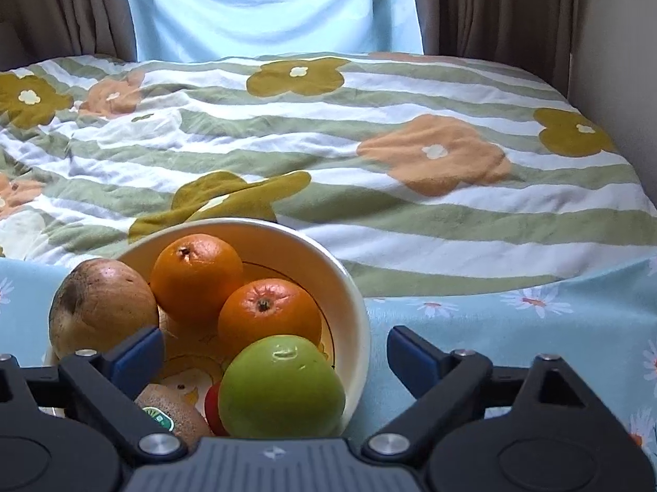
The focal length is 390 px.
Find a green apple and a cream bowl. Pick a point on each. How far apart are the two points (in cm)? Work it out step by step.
Green apple: at (282, 387), depth ≈ 15.0 cm
Cream bowl: at (354, 314), depth ≈ 21.3 cm
Difference across the image ≈ 4.5 cm
Depth difference = 21.3 - 15.0 = 6.3 cm
Straight-line distance = √(difference across the image² + depth difference²) = √(4.5² + 6.3²) = 7.7 cm
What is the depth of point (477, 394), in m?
0.07
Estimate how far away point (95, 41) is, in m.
1.35
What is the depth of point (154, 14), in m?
1.37
